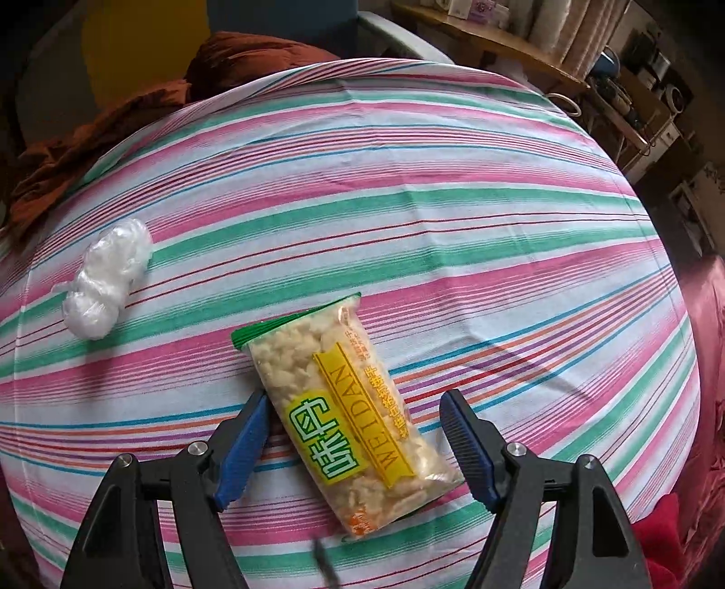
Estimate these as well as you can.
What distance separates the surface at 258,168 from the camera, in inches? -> 6.4 in
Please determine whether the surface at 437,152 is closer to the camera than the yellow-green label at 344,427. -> nope
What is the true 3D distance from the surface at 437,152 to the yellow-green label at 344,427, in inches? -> 7.7 in
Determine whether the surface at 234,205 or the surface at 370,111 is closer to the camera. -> the surface at 234,205
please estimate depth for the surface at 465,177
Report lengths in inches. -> 6.7 in
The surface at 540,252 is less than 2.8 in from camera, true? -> nope
